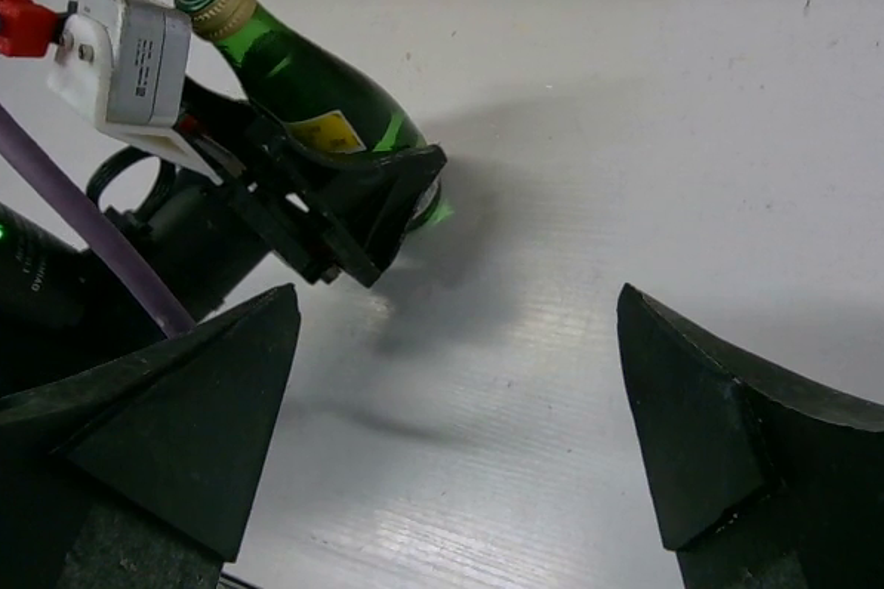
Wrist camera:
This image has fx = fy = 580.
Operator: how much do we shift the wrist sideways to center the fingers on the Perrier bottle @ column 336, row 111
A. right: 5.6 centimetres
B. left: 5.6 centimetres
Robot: B
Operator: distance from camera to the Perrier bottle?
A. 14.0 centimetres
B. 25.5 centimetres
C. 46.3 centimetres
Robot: B
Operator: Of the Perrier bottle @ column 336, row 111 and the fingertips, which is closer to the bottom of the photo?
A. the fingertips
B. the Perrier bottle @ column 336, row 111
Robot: A
